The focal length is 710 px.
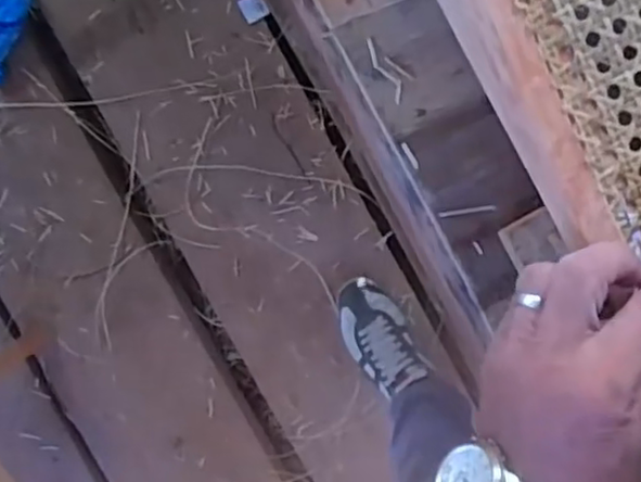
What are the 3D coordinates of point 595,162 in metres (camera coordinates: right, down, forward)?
(0.137, -0.039, 0.362)

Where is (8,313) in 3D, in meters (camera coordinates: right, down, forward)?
(-0.543, 0.125, 1.222)

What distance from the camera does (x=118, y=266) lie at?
121.9cm

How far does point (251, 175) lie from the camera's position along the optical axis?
120.9cm

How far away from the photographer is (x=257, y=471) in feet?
4.12

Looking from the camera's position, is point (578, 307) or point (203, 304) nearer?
point (578, 307)

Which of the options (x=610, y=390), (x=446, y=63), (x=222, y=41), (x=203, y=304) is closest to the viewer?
(x=610, y=390)

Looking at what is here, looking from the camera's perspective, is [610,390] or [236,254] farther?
[236,254]

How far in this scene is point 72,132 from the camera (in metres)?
1.20

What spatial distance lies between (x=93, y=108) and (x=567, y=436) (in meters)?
1.10

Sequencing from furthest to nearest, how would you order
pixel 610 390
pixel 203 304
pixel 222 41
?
1. pixel 203 304
2. pixel 222 41
3. pixel 610 390

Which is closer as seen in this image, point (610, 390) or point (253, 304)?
point (610, 390)

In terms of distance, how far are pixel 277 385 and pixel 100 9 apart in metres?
0.70

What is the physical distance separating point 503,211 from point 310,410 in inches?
33.36

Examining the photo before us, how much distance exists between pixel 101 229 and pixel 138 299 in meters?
0.14

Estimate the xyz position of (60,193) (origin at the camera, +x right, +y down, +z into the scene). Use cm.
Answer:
(-45.1, -8.2, 122.2)

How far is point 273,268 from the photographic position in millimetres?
1217

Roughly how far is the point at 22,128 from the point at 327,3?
35.96 inches

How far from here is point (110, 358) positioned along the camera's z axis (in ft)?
3.97

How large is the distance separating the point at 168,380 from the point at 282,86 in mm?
536

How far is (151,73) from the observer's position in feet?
3.90

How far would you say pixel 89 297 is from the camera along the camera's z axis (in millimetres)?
1220

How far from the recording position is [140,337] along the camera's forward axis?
1.22 m
